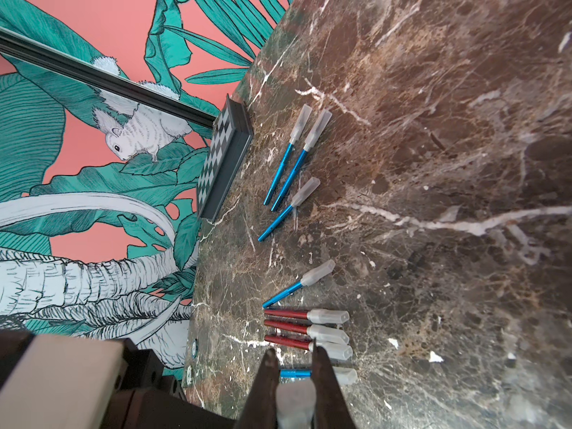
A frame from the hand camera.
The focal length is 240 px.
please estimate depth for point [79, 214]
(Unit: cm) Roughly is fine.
Point [79, 214] sits about 61 centimeters away.
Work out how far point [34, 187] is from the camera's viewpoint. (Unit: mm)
572 millimeters or so.
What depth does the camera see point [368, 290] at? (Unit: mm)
It's roughly 194 millimeters from the lens.
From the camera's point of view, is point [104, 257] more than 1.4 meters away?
no
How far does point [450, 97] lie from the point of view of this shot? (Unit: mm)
Close to 163 millimeters.
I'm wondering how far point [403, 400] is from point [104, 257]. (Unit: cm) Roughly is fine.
The distance is about 71 centimeters.
